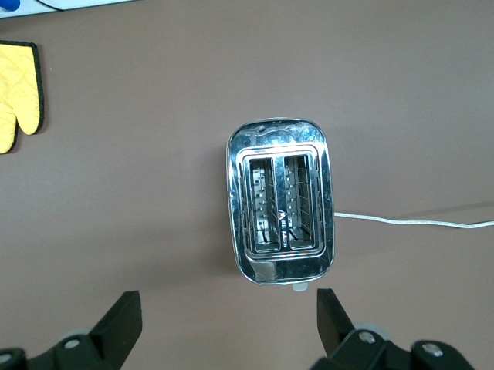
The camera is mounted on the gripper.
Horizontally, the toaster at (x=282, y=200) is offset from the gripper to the right.
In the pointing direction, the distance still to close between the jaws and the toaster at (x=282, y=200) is 28cm.
